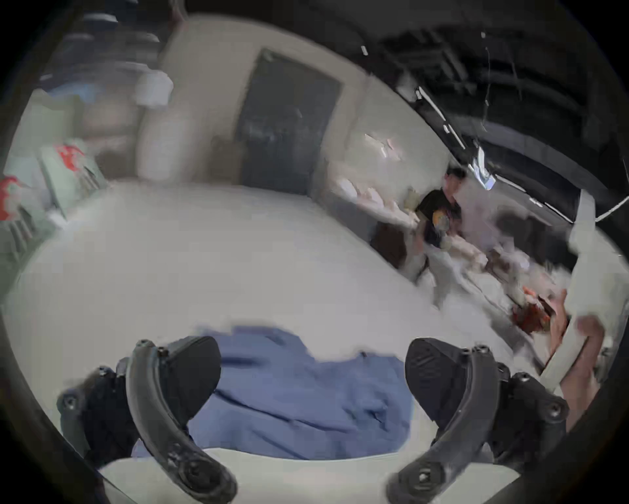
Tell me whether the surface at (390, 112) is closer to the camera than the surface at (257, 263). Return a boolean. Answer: False
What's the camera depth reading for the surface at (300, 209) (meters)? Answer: The camera is 1.16 meters from the surface at (300, 209).
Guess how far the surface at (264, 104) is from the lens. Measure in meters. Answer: It's roughly 2.04 meters from the lens.
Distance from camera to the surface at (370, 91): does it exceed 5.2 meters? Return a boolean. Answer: False
